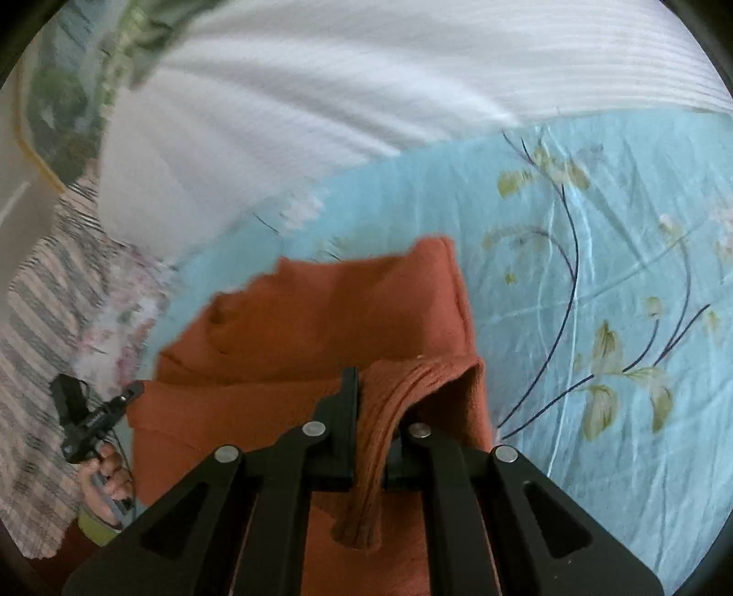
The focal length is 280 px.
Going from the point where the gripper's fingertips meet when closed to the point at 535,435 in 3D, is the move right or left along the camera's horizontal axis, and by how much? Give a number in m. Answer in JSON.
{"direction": "right", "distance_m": 0.072}

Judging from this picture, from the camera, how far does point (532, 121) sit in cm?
15.7

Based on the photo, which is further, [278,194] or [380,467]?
[278,194]

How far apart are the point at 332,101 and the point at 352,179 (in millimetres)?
82

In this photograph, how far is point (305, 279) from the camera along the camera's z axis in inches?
9.11

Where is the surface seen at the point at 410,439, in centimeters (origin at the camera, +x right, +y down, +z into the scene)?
(1.4, 3.9, 7.5)

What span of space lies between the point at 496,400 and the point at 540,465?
38 millimetres

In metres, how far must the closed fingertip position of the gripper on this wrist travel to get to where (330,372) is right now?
0.051

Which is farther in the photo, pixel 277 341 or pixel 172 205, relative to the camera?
pixel 172 205

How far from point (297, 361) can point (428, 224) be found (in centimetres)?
13.3

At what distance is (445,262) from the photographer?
0.509ft

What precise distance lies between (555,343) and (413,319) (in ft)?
0.240

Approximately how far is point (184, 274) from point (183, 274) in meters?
0.013

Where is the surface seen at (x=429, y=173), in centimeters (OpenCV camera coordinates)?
(5.5, -10.5, 20.6)

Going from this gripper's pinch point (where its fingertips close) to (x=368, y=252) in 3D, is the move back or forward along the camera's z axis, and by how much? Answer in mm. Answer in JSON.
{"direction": "forward", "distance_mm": 84}

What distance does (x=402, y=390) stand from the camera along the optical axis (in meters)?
0.086

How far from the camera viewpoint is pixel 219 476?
0.056 m

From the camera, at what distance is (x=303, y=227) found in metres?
0.274

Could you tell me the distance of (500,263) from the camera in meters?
0.141

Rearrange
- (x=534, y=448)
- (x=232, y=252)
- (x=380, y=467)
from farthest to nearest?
1. (x=232, y=252)
2. (x=534, y=448)
3. (x=380, y=467)

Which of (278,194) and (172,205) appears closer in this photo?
(278,194)

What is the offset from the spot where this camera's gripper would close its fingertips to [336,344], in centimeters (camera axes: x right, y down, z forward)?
(-1.7, -1.1, 5.3)

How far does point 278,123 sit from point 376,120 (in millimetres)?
96

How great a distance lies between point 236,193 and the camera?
31.5 centimetres

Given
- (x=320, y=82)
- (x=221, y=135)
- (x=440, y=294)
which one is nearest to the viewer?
(x=440, y=294)

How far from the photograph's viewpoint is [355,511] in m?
0.068

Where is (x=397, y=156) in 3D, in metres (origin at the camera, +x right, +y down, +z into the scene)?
(0.033, -0.135, 0.233)
